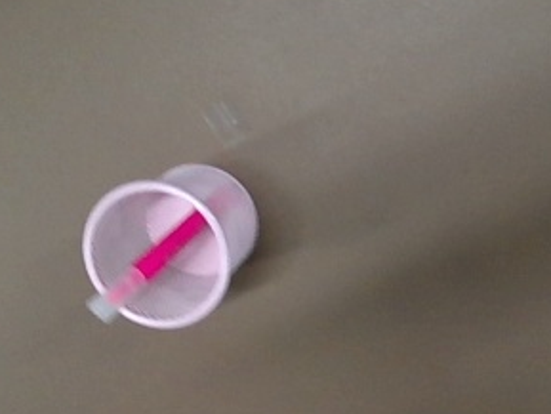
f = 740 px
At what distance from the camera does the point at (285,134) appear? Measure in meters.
Estimated at 0.501 m.

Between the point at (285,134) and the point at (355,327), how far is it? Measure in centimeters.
Best guess: 14.5 cm.

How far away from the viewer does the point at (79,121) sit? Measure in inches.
Approximately 20.8 in.

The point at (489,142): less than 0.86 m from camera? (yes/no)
Yes

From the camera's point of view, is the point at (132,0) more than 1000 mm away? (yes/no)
No

